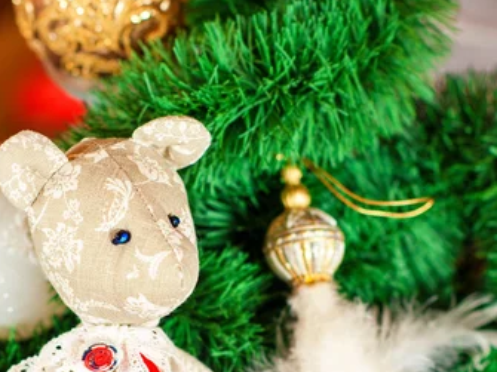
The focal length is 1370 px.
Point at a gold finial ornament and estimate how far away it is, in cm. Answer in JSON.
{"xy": [303, 237], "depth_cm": 60.2}
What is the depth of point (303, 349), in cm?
60.3
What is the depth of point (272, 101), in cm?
58.1
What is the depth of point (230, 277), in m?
0.611
